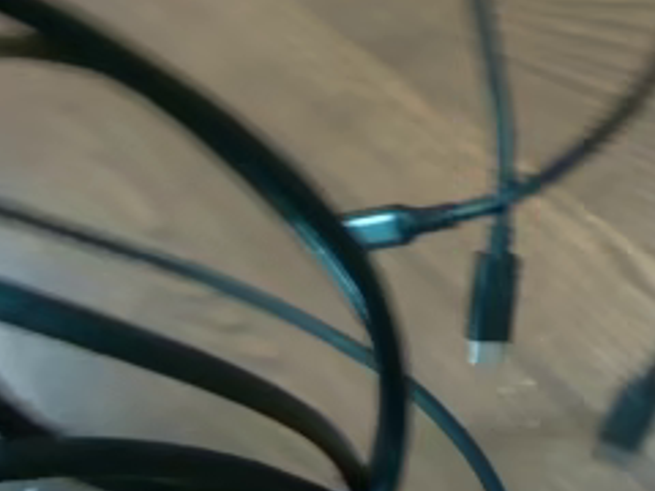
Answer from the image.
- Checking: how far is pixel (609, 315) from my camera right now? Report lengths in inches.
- Pixel (609, 315) sits about 15.9 in away.
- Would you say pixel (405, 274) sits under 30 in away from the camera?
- yes
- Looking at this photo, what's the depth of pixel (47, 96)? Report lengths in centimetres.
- The depth is 68.0 cm.
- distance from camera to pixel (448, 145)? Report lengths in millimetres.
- That's 491 mm.
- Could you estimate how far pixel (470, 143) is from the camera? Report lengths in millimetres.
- About 486 mm from the camera.
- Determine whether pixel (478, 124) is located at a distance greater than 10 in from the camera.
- yes
